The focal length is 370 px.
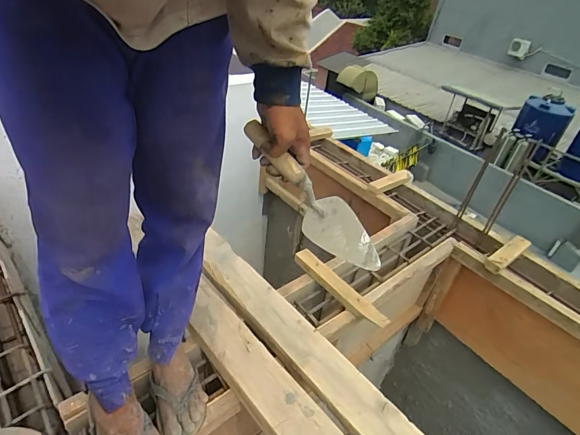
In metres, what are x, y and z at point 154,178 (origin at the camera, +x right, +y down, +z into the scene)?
(-0.207, -0.059, 0.562)

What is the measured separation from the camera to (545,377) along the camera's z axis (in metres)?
1.269

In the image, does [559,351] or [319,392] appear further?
[559,351]

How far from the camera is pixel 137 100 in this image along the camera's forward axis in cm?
51.6

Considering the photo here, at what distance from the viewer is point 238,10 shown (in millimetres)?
449

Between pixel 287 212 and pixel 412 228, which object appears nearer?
pixel 412 228

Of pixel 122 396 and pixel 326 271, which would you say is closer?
pixel 122 396

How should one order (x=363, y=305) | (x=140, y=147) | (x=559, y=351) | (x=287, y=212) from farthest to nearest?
(x=287, y=212) → (x=559, y=351) → (x=363, y=305) → (x=140, y=147)

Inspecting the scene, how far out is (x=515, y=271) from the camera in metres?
1.302

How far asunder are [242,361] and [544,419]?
126.9 centimetres

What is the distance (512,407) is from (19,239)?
2.097 meters

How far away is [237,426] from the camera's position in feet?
3.235

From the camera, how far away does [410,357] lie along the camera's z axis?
1842 mm

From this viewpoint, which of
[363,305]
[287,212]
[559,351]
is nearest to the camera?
[363,305]

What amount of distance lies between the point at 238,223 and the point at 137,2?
1.704 meters

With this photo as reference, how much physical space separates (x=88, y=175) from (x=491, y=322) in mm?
1437

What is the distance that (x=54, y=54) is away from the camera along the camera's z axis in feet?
1.360

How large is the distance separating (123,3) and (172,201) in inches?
10.72

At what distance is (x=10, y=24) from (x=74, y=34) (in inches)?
2.37

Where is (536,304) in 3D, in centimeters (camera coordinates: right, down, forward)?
(77.0, 27.2, 115.0)

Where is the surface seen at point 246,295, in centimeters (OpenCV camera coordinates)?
(-11.9, 21.2, 100.4)

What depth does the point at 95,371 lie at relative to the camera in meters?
0.632

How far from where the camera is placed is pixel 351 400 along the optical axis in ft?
2.623
